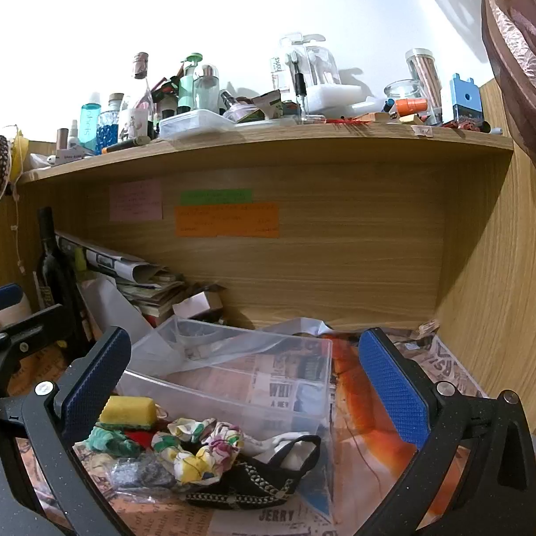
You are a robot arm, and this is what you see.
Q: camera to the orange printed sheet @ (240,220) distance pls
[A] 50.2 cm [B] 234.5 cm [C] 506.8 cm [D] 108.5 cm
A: A
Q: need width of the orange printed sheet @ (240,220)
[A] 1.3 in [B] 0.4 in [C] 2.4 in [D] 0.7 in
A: C
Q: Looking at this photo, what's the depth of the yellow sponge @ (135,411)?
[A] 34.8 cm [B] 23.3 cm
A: B
